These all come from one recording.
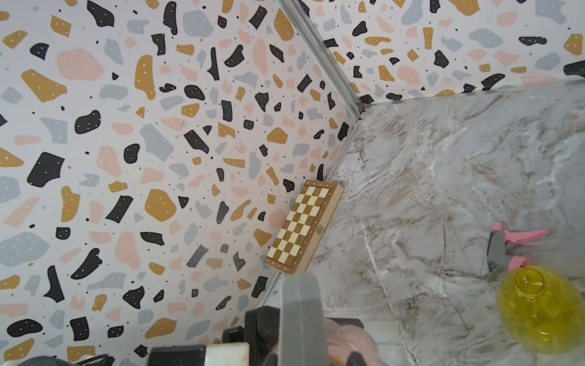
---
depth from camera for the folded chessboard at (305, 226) 71.3 cm.
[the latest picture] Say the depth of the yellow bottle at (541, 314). 27.8 cm.
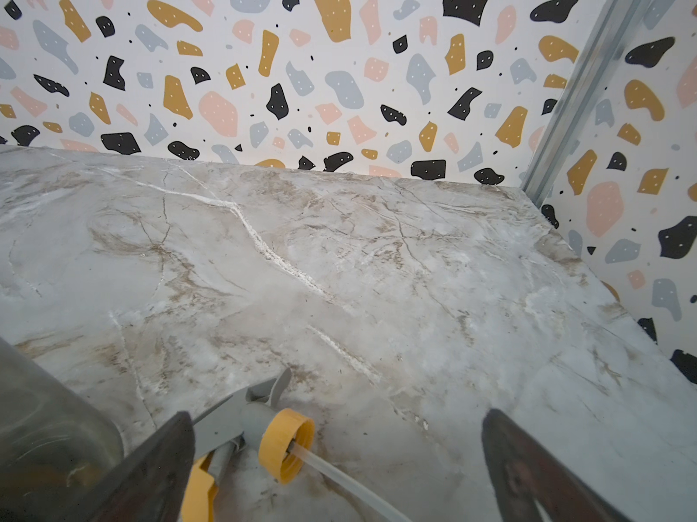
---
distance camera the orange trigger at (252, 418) 16.2 cm.
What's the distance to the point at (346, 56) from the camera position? 38.5 cm.
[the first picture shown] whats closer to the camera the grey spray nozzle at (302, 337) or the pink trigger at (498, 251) The grey spray nozzle.
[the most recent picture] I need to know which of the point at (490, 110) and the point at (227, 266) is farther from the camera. The point at (490, 110).
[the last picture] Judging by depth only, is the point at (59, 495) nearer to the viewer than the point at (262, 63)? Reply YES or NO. YES.
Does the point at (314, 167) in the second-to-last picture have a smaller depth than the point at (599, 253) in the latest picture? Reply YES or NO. NO.
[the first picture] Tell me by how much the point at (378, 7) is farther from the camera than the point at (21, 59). 13.1 cm.
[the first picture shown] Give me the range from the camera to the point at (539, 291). 27.3 cm.
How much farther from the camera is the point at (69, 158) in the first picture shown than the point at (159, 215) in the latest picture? 22.0 cm.
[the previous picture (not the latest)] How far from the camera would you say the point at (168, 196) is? 64.2 cm.
